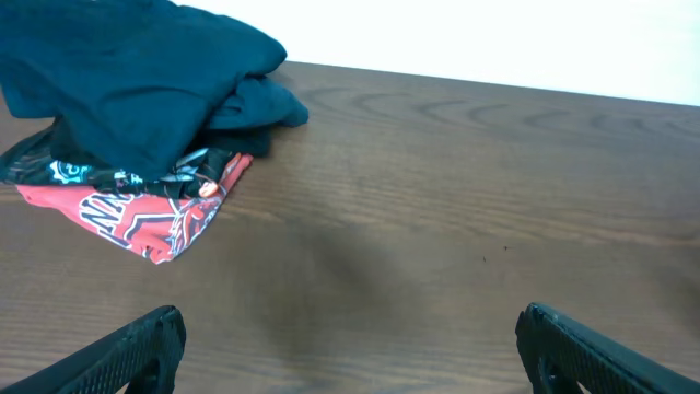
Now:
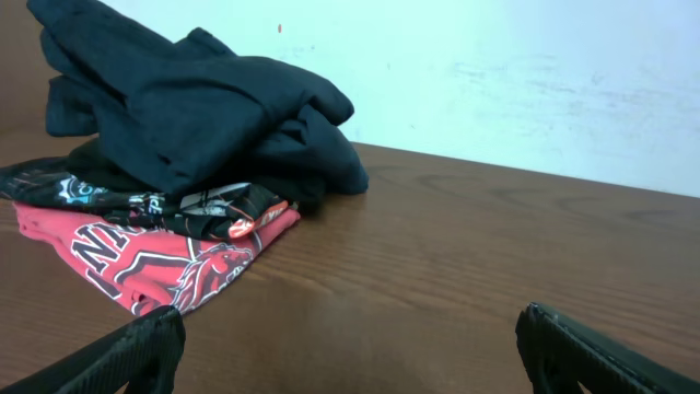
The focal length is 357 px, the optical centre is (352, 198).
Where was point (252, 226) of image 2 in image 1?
[216, 185]
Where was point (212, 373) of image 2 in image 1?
[211, 289]
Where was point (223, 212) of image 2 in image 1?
[192, 179]
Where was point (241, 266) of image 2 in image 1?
[213, 210]
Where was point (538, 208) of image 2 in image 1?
[452, 122]
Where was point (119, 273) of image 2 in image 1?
[126, 232]
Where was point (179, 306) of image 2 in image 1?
[177, 250]
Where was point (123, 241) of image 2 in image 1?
[120, 208]
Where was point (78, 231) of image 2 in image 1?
[81, 204]
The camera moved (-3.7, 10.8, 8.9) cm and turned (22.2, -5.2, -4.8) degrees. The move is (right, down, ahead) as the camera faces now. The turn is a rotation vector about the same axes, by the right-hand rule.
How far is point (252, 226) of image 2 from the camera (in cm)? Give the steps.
Match in image 1: (216, 185)
Lens distortion: small
Without the rotation = (216, 185) rotated by (-22.2, 5.2, 4.8) degrees = (241, 316)
Parallax in y = 316 - 226 = 90 px
Pixels from centre = 316 - 198 = 118 px
Depth = (focal length × move down - pixels from centre × move ahead) / parallax = (357 × 10.8 - 118 × 8.9) / 90 = (3855.6 - 1050.2) / 90 = 2805.4 / 90 = 31.2 cm
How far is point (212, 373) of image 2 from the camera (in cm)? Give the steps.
Match in image 1: (211, 289)
Lens distortion: small
Without the rotation = (211, 289) rotated by (-22.2, 5.2, 4.8) degrees = (210, 441)
Parallax in y = 441 - 373 = 68 px
Pixels from centre = 441 - 198 = 243 px
Depth = (focal length × move down - pixels from centre × move ahead) / parallax = (357 × 10.8 - 243 × 8.9) / 68 = (3855.6 - 2162.7) / 68 = 1692.9 / 68 = 24.9 cm
